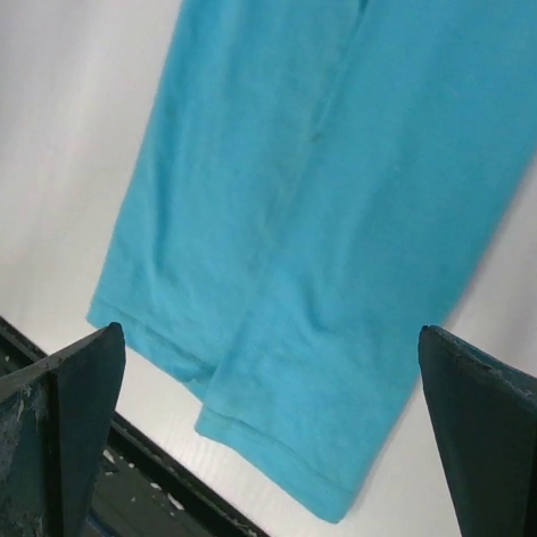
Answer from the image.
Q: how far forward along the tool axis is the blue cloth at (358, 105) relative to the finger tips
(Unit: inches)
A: 5.3 inches
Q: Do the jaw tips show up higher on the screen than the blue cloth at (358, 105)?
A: no
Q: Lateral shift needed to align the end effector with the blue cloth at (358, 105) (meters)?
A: right by 0.041 meters
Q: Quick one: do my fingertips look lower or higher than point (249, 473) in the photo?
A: higher
